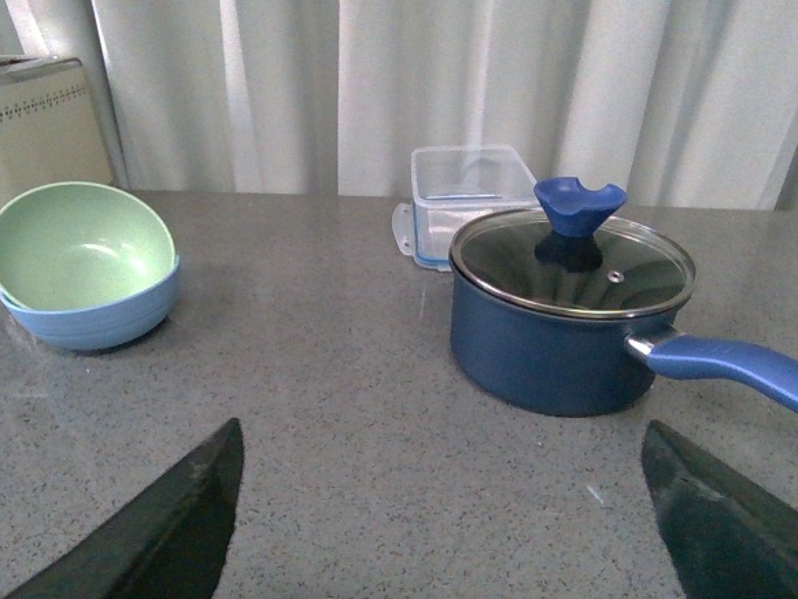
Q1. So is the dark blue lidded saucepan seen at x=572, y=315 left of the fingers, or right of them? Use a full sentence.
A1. The side of the gripper that the dark blue lidded saucepan seen at x=572, y=315 is on is the right.

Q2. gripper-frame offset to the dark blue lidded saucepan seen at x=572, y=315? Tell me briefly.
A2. Shift 10.5 centimetres right, 10.0 centimetres down and 21.3 centimetres forward.

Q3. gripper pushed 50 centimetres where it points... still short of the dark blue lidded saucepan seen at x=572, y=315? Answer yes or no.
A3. no

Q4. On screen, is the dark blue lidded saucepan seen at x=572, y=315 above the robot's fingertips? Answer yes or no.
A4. Yes.

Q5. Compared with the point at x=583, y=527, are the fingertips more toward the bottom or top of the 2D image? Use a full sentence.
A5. The fingertips are closer to the top edge than the point at x=583, y=527.

